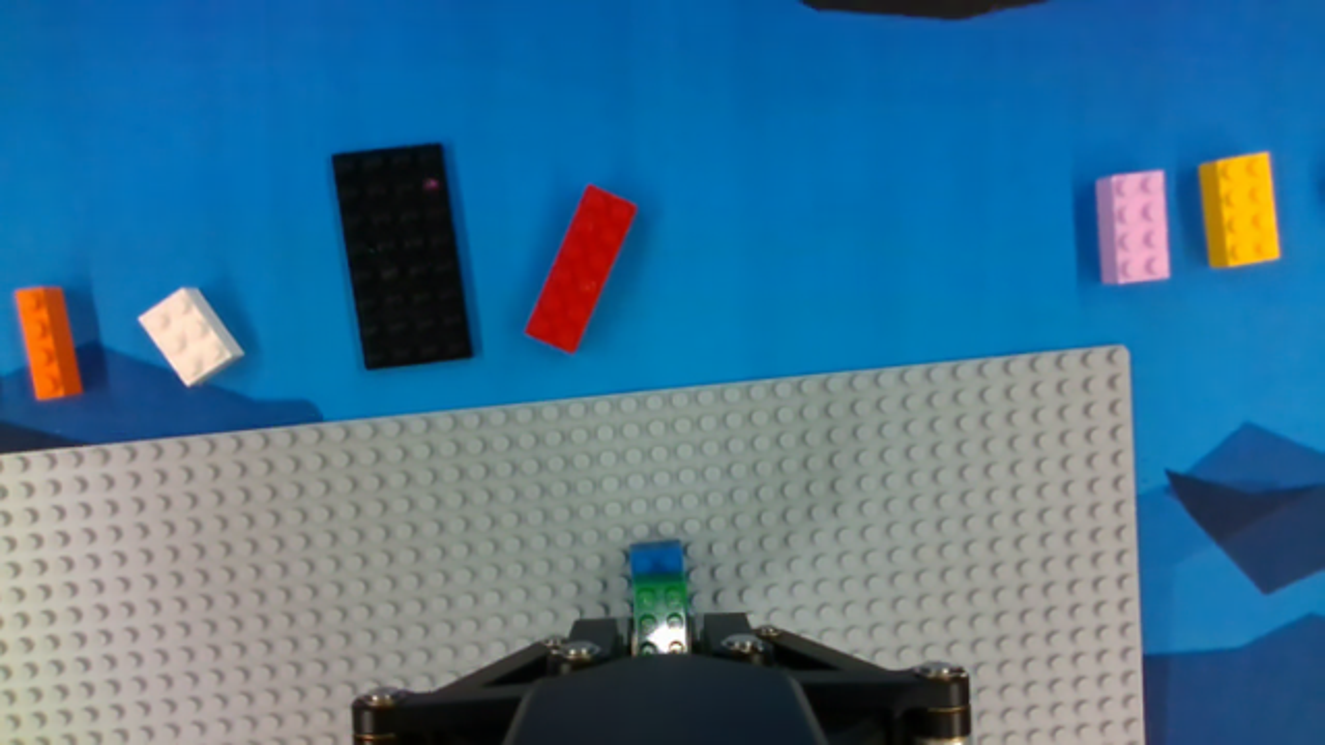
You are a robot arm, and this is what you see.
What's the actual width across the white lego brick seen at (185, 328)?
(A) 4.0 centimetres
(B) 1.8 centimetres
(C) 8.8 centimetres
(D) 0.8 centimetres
(B) 1.8 centimetres
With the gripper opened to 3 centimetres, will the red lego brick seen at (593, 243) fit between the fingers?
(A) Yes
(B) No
(A) Yes
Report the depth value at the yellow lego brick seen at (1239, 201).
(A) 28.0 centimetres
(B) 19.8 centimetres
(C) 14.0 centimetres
(A) 28.0 centimetres
